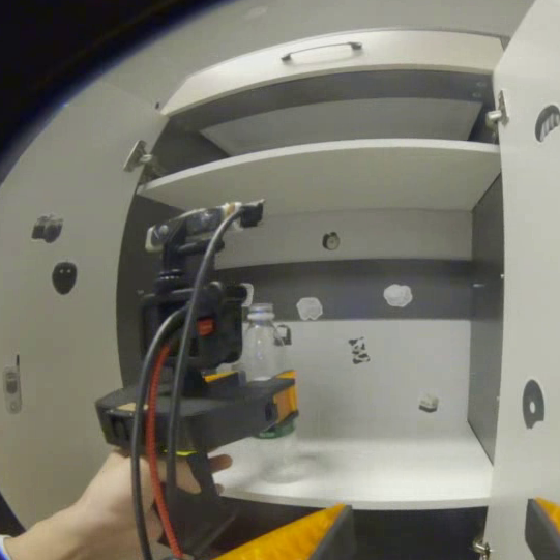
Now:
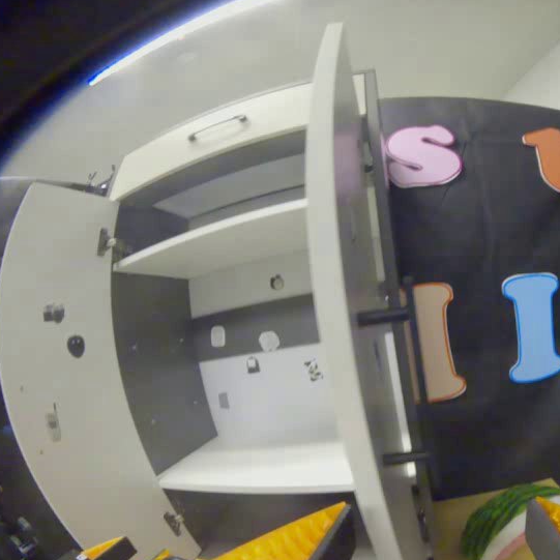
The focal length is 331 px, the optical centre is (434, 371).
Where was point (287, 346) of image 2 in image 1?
[331, 317]
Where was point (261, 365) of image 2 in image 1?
[293, 337]
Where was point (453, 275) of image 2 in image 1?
hidden
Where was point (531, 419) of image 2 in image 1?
out of view
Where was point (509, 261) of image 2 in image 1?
out of view
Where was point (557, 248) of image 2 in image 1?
out of view
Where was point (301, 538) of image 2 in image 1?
on the gripper
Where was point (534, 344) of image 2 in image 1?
out of view
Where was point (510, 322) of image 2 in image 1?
out of view
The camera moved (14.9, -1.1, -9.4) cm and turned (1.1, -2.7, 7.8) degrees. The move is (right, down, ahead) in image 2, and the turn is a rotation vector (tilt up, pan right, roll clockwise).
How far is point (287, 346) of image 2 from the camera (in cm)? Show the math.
Match in image 1: (331, 317)
Lens distortion: too large to triangulate
Depth ≈ 67.0 cm
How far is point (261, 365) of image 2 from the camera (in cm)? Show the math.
Match in image 1: (293, 337)
Lens distortion: too large to triangulate
Depth ≈ 67.1 cm
